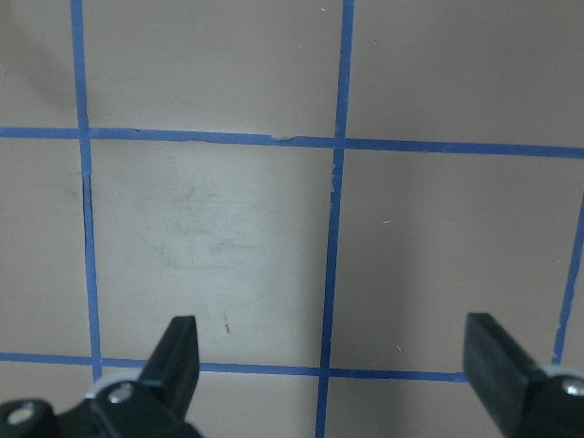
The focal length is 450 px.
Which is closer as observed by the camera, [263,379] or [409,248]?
[409,248]

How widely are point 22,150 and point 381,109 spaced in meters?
0.340

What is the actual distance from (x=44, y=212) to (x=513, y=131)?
453mm

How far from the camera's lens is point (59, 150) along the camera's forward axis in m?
0.423

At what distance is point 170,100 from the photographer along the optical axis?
41.0 cm

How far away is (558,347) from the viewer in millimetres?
454

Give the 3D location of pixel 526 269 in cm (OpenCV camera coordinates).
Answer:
(23.2, 5.0, 43.7)

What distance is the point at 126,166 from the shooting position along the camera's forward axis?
425 millimetres

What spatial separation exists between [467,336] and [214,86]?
13.13 inches

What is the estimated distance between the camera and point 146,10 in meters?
0.394

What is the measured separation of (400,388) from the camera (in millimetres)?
469

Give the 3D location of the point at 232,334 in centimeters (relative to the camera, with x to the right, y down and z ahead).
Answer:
(-6.1, 11.9, 46.0)

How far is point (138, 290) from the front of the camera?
0.452m

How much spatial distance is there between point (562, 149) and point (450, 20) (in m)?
0.160

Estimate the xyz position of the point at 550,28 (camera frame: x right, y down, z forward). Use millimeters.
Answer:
(228, -169, 388)

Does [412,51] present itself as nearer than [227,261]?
Yes

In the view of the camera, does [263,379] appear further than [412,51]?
Yes

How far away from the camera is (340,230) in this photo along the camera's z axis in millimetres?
433

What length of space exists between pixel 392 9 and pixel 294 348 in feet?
1.106

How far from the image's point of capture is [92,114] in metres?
0.415

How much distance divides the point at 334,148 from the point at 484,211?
15.7 centimetres
